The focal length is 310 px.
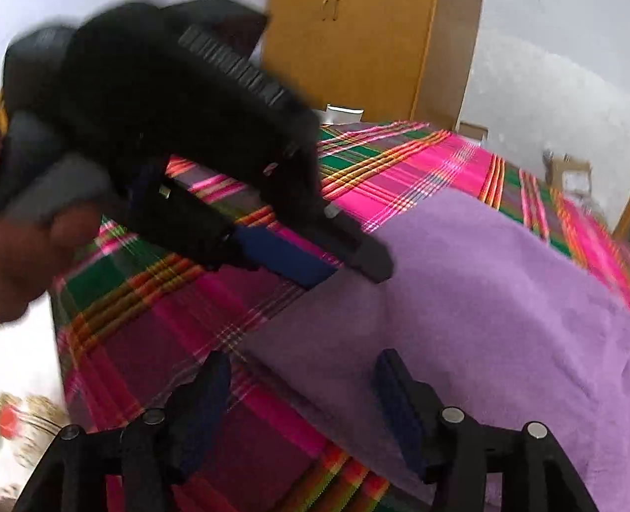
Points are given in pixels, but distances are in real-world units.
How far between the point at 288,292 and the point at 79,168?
12.1 centimetres

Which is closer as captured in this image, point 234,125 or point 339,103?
point 234,125

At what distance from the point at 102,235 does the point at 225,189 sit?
11.2 centimetres

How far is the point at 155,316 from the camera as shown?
0.453 feet

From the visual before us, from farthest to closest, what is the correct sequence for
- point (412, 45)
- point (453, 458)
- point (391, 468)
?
point (412, 45)
point (391, 468)
point (453, 458)

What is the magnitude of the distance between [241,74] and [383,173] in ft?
0.954

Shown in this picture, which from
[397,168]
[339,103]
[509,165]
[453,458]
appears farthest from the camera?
[339,103]

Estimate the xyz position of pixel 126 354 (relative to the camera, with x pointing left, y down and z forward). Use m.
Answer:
(0.089, 0.045, 0.118)

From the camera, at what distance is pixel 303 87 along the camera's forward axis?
1166 millimetres

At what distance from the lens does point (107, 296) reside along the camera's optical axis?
143 mm

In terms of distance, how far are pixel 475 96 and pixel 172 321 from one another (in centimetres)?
157.0

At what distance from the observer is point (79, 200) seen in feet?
0.229

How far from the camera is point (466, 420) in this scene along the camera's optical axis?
0.068 meters

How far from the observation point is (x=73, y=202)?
0.223 feet

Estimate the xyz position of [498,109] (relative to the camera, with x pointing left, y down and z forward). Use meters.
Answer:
(-0.871, -0.704, 1.127)

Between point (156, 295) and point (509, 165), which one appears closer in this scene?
point (156, 295)

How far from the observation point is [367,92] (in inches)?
39.12

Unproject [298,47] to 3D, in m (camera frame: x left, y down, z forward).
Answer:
(0.063, -0.896, 1.079)

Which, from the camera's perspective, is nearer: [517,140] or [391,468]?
[391,468]

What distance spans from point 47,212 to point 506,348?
194 millimetres

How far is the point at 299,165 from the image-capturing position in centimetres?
8.8

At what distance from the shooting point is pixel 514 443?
6.2 cm

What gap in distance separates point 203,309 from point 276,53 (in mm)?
1403
